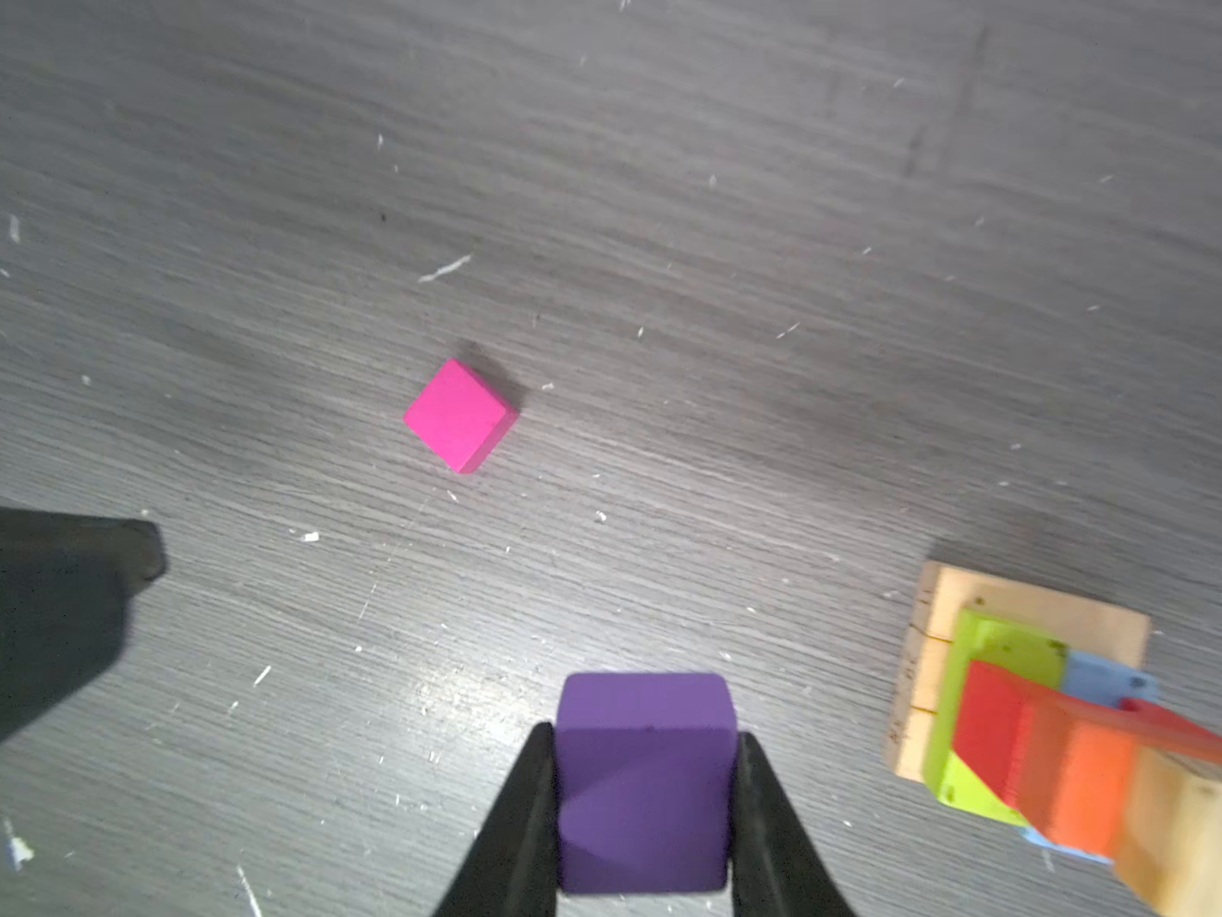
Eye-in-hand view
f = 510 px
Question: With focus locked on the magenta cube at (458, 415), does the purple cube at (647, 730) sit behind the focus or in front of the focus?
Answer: in front of the focus

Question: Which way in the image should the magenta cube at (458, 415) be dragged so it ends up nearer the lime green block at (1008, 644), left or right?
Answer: right

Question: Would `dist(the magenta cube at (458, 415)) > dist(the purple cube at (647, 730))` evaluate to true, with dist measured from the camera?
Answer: yes

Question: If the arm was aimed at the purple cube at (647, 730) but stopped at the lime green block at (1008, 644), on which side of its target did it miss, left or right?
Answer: right

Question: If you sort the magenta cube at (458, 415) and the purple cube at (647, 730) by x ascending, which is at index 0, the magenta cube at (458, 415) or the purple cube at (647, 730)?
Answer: the magenta cube

